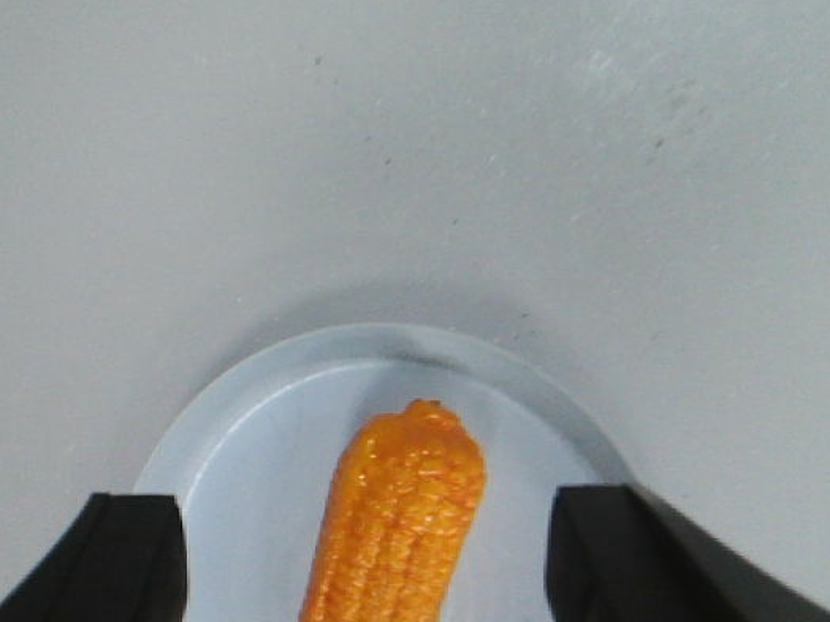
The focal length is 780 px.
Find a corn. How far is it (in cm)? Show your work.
Position in the image: (409, 478)
Opposite edges: (316, 553), (442, 596)
Size in the image = sqrt((442 - 316)^2 + (596 - 553)^2) = 133 px
Real size ≈ 3.9 cm
Distance from the camera = focal length * real size / size in the image = 780 * 3.9 / 133 = 22.9 cm
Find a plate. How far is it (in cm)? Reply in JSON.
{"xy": [247, 459], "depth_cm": 27.6}
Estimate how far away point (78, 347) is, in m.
0.291
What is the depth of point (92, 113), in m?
0.287
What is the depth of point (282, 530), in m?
0.273
